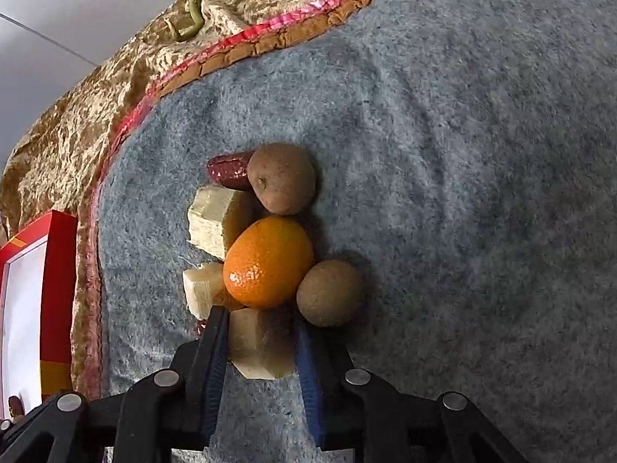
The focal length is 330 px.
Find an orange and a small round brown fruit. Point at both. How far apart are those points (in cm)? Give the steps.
Orange: at (268, 261), depth ≈ 10.3 cm
Small round brown fruit: at (330, 294), depth ≈ 9.7 cm
Gap across the image ≈ 2.1 cm
Depth gap = 10.3 - 9.7 = 0.6 cm
Straight-line distance = sqrt(gap across the image^2 + depth gap^2) = sqrt(2.1^2 + 0.6^2) = 2.2 cm
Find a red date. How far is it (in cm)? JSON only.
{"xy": [227, 170], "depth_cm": 12.9}
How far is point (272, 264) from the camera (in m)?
0.10
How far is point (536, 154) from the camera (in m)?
0.07
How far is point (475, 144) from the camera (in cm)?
8.1
